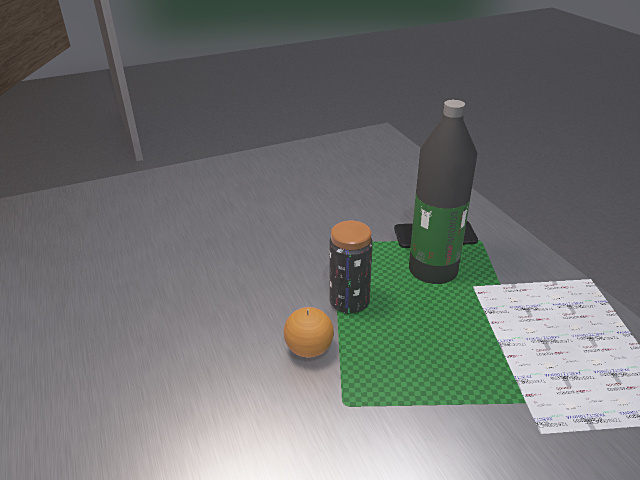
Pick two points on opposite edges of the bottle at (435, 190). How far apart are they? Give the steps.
Actual size ≈ 8.4 cm
Opposite edges: (416, 188), (470, 195)
Size in pixels = √((470 − 416)² + (195 − 188)²) = 54 px
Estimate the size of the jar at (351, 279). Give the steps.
Actual size ≈ 15.0 cm
Opposite edges: (351, 221), (351, 312)
Size in pixels = 312 − 221 = 91 px
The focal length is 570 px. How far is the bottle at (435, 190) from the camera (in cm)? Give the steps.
Distance = focal length × actual size / size in pixels = 570 × 8.4 / 54 = 88.7 cm
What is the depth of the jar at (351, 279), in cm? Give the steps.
Distance = focal length × actual size / size in pixels = 570 × 15.0 / 91 = 94.0 cm
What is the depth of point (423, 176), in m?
0.887
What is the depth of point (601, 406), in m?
0.768
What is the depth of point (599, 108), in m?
3.981
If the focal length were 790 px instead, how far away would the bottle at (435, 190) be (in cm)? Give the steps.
Distance = focal length × actual size / size in pixels = 790 × 8.4 / 54 = 122.9 cm
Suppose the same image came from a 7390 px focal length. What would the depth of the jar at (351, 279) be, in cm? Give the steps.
Distance = focal length × actual size / size in pixels = 7390 × 15.0 / 91 = 1218.1 cm
